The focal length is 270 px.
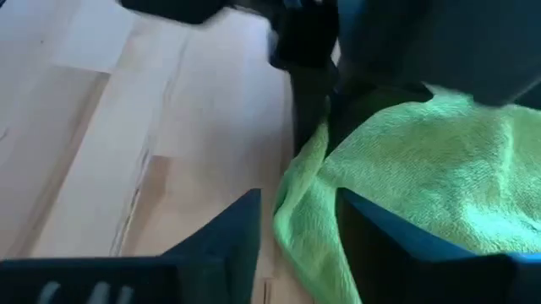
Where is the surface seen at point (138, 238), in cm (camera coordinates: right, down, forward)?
(-7.5, 4.7, 15.1)

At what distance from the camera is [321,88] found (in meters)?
0.117

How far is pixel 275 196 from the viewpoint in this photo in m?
0.170

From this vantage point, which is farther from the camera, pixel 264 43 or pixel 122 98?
pixel 264 43

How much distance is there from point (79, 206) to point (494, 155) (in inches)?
9.89

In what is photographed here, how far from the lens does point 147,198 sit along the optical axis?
0.160 m

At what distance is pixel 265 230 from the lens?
0.529 feet

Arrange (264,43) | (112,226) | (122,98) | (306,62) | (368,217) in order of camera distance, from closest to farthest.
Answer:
(368,217), (306,62), (112,226), (122,98), (264,43)

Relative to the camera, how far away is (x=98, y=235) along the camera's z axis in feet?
0.490

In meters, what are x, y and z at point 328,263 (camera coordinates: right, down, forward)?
(0.029, 0.058, 0.144)

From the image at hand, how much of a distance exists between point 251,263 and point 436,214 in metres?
0.127

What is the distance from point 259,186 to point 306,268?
0.055 metres

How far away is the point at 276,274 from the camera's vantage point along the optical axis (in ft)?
0.500

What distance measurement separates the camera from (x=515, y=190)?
0.563 ft

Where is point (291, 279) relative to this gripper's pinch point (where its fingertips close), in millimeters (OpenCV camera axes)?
(0, 52, 43)

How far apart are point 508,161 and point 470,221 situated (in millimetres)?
55

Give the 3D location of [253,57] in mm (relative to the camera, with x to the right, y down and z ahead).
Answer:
(-15, -75, 212)

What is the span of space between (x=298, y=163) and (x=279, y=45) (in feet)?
0.221

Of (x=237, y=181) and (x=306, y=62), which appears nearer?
(x=306, y=62)

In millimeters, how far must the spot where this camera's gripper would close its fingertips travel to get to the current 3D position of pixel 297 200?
45

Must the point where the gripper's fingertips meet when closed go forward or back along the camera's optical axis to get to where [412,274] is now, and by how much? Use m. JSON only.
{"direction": "back", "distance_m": 0.052}

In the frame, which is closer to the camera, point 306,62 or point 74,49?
point 306,62

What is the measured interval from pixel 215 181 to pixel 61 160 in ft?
0.305

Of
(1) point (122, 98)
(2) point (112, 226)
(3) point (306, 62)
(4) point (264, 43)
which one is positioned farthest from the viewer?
(4) point (264, 43)

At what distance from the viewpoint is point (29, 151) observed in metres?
0.162

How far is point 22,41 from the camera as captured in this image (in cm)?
19.2

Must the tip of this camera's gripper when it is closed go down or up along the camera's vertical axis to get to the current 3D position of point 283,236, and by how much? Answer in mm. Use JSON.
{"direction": "down", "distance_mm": 27}
